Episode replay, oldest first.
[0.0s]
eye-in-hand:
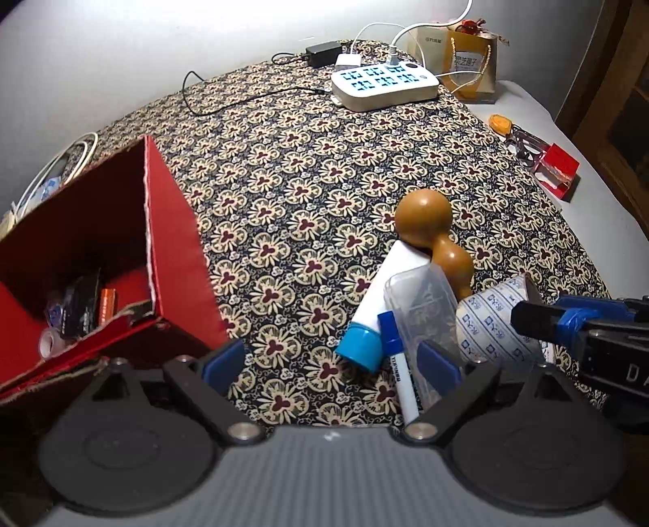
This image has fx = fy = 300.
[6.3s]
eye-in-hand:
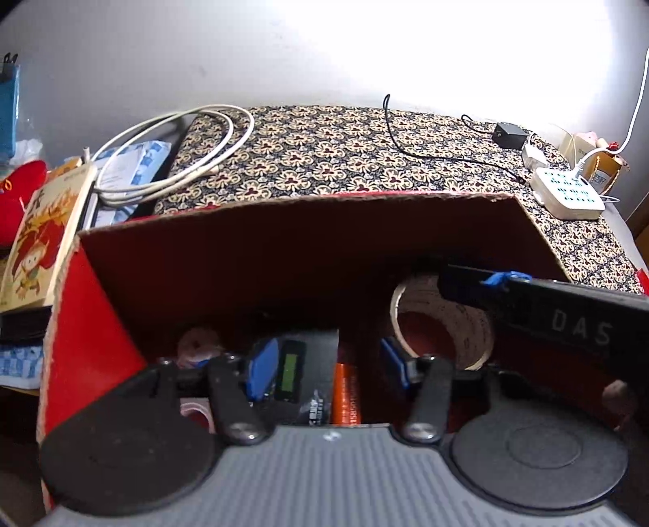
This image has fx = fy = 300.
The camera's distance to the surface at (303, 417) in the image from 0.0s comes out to 8.1 in.
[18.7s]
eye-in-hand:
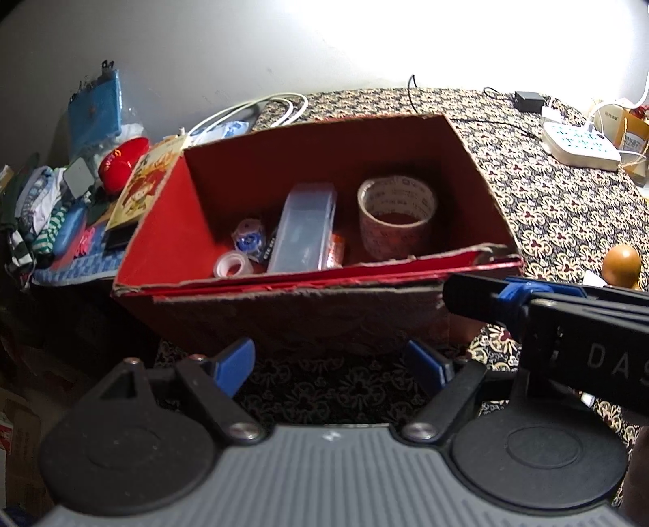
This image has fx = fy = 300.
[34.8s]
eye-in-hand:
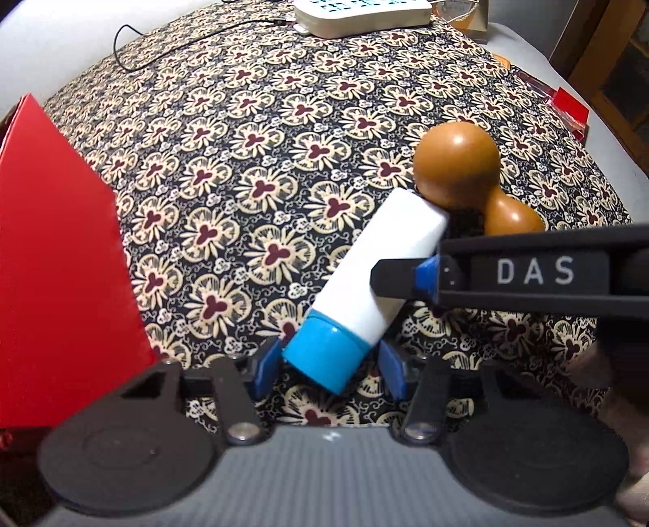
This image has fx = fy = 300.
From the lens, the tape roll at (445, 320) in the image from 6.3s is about 9.8 in away.
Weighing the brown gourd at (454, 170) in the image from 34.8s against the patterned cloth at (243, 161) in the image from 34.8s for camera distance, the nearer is the brown gourd.
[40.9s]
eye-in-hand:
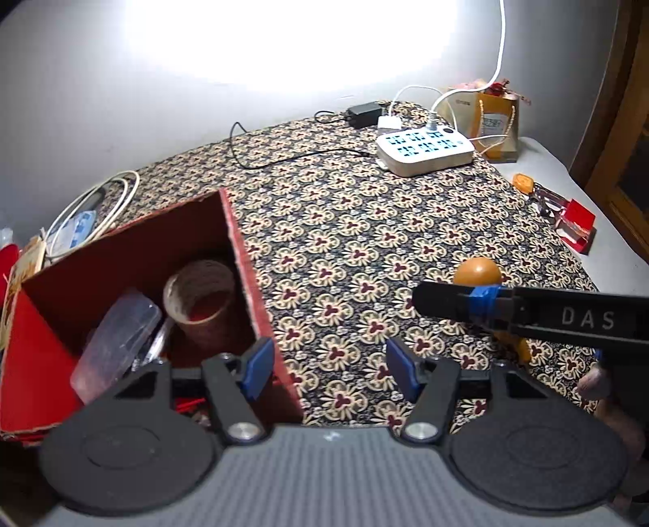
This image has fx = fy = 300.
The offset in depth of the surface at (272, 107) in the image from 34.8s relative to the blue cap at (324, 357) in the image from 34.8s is 3.7 in.
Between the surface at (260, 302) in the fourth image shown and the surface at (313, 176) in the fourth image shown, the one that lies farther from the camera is the surface at (313, 176) in the fourth image shown.
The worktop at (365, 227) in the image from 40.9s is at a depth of 15.4 in.
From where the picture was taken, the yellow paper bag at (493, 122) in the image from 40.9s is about 23.1 in away.
